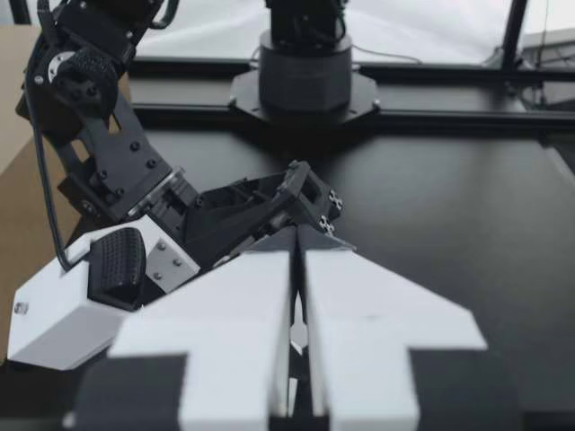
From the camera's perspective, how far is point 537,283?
1.716 ft

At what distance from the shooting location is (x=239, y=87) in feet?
2.582

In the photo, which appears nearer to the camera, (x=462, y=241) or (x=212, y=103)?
(x=462, y=241)

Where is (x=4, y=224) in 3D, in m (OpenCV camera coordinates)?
(-0.226, 0.009, 0.431)

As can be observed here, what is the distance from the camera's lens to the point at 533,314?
1.612 ft

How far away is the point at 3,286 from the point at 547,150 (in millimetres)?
621

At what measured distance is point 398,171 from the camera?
672mm

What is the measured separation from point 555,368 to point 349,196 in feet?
0.894

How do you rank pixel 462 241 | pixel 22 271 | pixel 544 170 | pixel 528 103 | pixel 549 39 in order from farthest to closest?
pixel 549 39 → pixel 528 103 → pixel 544 170 → pixel 462 241 → pixel 22 271

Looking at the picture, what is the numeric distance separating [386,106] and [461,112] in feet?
0.340

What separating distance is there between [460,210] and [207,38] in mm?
589

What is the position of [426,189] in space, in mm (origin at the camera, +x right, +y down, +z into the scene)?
(136, -26, 644)

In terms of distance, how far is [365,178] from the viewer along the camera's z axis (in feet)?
2.162

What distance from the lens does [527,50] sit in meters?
1.024

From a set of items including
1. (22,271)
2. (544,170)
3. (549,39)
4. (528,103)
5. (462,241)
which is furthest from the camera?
(549,39)

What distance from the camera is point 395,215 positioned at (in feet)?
1.978

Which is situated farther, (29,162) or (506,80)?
(506,80)

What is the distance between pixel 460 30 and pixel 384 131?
340 mm

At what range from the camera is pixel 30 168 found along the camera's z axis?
18.43 inches

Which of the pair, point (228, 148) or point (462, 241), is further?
point (228, 148)

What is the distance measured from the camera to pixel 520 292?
51.4 centimetres

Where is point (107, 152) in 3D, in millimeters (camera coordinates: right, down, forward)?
(-109, -33, 315)

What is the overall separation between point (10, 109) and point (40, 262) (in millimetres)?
137
